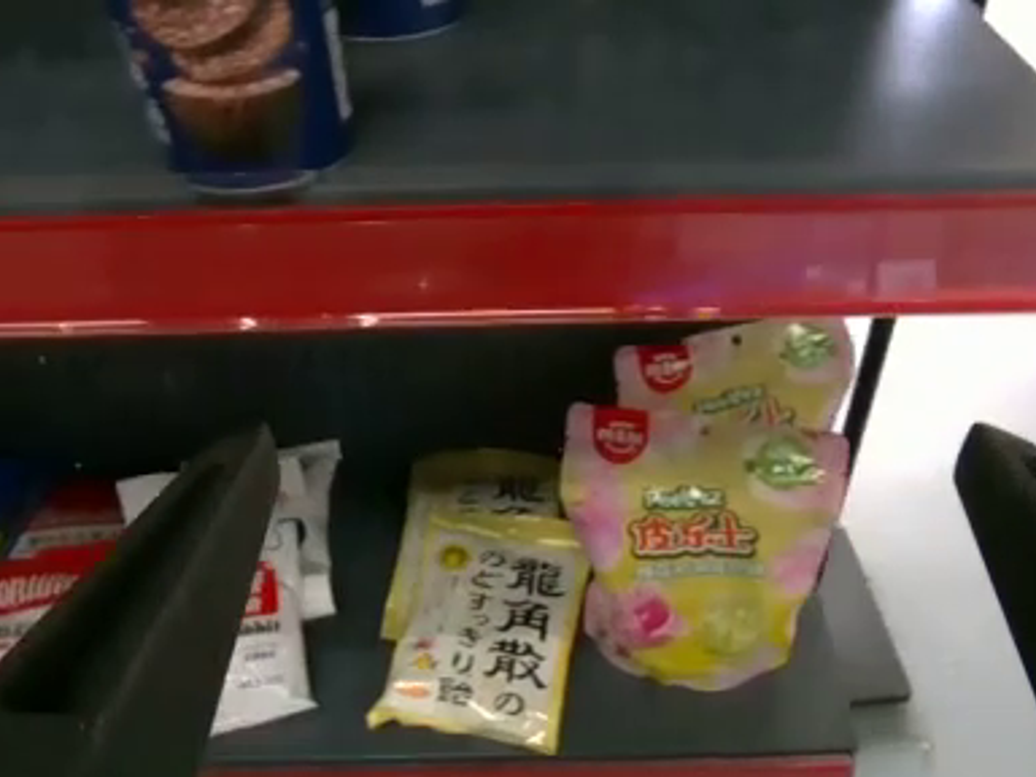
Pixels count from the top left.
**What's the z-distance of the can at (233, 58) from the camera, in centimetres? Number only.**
26.5

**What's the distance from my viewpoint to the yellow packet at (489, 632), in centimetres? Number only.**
63.4

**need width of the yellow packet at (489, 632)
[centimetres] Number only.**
11.7

